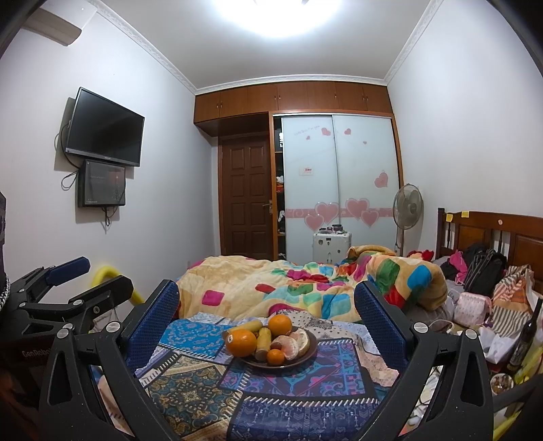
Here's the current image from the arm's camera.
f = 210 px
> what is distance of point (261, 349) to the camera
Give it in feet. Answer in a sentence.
The z-distance from the camera to point (261, 349) is 1.3 ft.
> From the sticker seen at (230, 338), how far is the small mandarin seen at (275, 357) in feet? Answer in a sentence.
The actual distance between the sticker seen at (230, 338) and the small mandarin seen at (275, 357) is close to 0.3 ft.
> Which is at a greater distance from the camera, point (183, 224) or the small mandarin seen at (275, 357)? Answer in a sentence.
Of point (183, 224) and the small mandarin seen at (275, 357), the one farther from the camera is point (183, 224).
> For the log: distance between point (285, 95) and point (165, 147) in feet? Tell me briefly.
Straight-line distance, point (285, 95) to point (165, 147): 5.0 ft.
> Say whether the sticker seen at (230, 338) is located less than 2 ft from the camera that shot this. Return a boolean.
True
